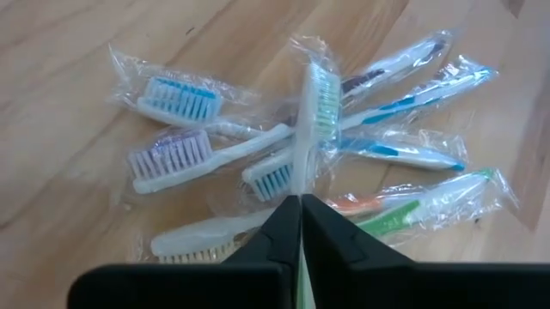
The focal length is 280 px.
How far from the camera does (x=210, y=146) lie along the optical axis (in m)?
0.122

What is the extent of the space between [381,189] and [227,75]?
10.2 cm

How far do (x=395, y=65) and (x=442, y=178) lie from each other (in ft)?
0.252

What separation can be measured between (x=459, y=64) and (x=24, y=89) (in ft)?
0.807

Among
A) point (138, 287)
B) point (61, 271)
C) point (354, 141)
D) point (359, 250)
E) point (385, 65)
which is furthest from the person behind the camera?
point (385, 65)

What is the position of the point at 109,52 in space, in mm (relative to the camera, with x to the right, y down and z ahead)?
(-69, -43, 114)

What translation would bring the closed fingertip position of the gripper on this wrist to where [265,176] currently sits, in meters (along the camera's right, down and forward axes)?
(-0.015, -0.011, 0.013)

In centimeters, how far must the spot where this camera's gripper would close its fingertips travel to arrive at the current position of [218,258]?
4.2

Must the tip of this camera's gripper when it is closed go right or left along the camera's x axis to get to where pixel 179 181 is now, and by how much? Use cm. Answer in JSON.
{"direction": "left", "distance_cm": 4.9}

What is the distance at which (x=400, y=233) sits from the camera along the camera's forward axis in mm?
154

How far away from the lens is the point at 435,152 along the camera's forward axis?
0.550ft

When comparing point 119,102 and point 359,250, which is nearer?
point 359,250

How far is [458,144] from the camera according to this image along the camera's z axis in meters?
0.184

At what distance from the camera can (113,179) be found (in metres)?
0.108

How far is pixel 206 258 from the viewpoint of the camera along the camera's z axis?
0.114m

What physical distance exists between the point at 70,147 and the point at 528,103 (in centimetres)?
30.6

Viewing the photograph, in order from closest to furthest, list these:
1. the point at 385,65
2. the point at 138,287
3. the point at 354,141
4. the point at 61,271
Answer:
the point at 138,287 → the point at 61,271 → the point at 354,141 → the point at 385,65

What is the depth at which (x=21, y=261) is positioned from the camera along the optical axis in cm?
9.4

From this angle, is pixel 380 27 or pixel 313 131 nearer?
pixel 313 131

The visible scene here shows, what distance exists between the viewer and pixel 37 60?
0.104m

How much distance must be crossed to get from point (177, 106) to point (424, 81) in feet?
0.511

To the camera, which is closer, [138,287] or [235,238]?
[138,287]

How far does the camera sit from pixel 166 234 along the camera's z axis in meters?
0.111

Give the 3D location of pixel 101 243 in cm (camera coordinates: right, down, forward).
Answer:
(-6.6, 3.2, 10.4)

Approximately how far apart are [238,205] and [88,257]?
0.059 meters

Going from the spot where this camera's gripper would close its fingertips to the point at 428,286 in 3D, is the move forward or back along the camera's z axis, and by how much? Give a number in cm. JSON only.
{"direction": "back", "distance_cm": 7.4}

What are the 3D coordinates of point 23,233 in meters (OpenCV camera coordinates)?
(-0.088, 0.027, 0.096)
